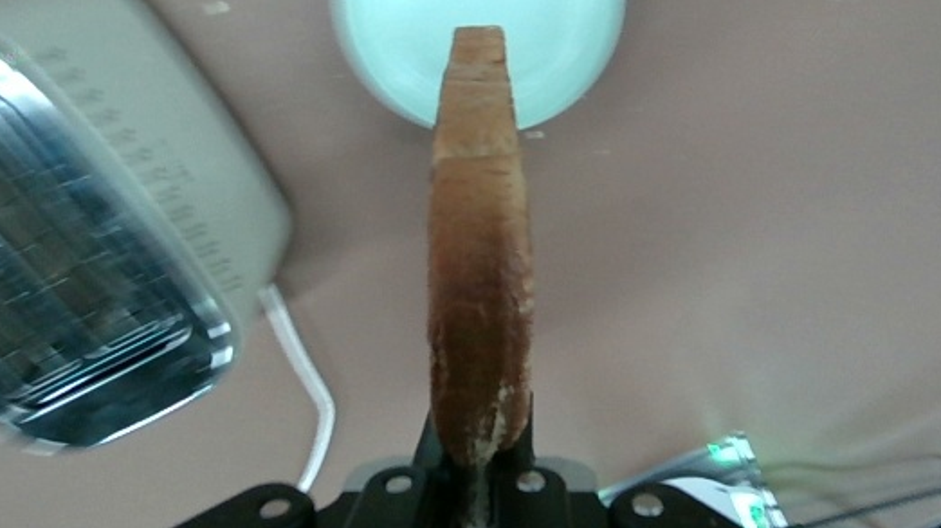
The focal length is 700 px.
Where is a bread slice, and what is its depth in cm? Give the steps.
Pixel: (476, 226)
Edges: (429, 247), (529, 247)
Apparent span = 529 − 429 = 100 px
Actual span ≈ 1.6 cm
Depth = focal length × actual span / apparent span = 700 × 1.6 / 100 = 11.2 cm
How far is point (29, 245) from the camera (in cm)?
37.2
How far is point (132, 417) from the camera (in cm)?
41.0
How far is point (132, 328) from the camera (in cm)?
39.1
